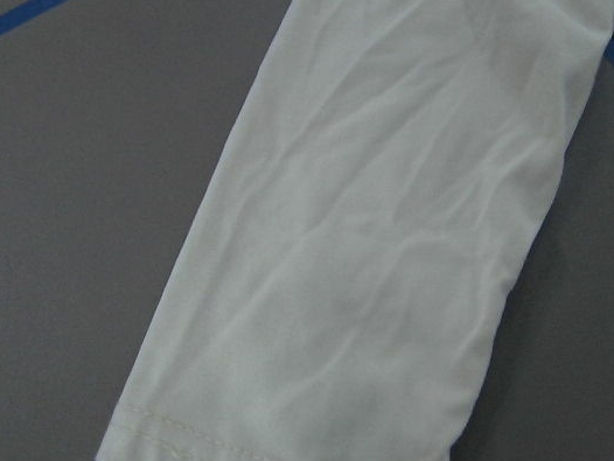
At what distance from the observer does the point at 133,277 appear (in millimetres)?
191

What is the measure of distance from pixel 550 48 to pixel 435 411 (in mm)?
128

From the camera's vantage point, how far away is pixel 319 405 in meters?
0.164

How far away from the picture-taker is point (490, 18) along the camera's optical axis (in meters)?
0.195

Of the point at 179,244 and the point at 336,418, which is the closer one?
the point at 336,418

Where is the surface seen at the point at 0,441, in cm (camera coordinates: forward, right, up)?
(18.0, -10.0, -6.9)

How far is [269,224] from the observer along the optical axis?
0.615 ft

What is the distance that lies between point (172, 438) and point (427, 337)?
0.086m

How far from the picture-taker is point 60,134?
0.703 feet

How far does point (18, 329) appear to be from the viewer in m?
0.192

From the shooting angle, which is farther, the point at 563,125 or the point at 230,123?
the point at 230,123

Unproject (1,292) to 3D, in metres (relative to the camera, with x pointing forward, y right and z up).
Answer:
(0.197, -0.108, -0.022)

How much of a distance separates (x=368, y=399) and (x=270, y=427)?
31 millimetres

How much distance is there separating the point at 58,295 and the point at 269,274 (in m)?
0.075

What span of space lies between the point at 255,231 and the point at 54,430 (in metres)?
0.092

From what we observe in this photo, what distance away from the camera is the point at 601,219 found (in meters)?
0.174

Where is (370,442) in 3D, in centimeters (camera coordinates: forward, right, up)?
(16.1, 1.9, -6.4)

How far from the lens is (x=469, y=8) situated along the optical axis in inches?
7.84

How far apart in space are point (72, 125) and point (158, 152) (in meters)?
0.038

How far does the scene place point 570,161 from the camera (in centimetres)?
18.1
